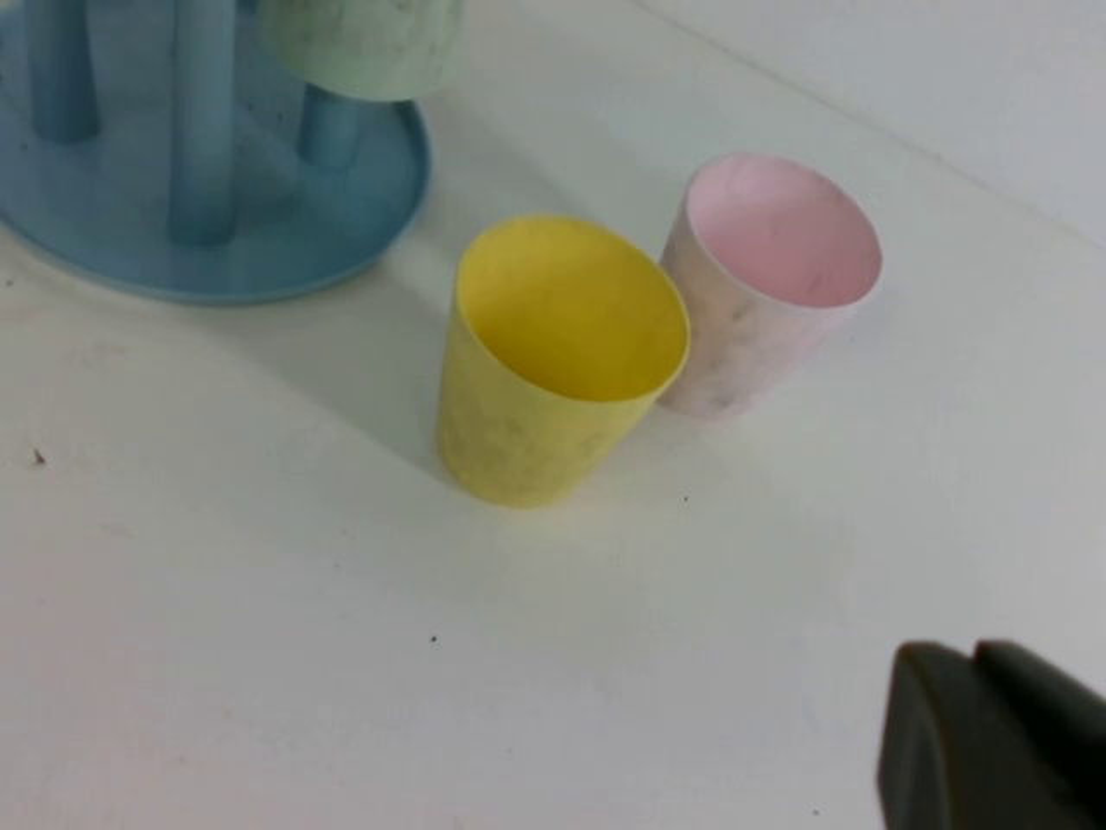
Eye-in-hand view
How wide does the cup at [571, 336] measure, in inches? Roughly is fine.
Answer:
Roughly 3 in
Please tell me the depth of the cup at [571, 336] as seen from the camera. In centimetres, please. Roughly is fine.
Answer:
Roughly 38 cm
